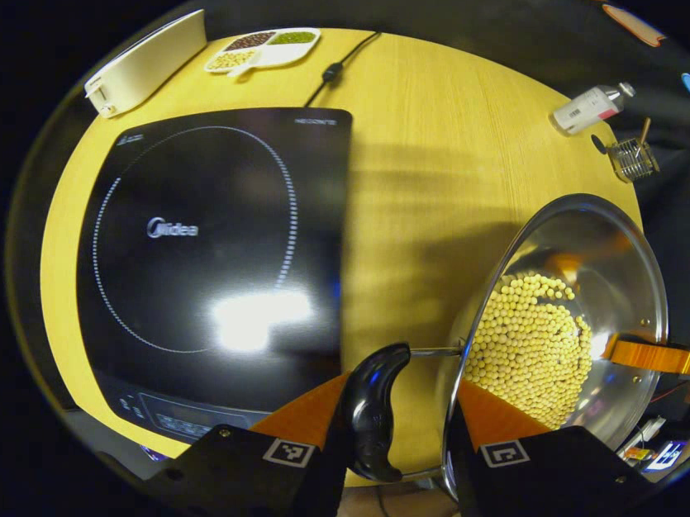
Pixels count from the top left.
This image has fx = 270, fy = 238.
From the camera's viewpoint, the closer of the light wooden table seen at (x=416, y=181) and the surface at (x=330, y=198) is the surface at (x=330, y=198).
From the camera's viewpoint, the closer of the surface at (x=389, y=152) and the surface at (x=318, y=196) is the surface at (x=318, y=196).
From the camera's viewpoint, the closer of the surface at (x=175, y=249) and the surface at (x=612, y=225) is the surface at (x=612, y=225).
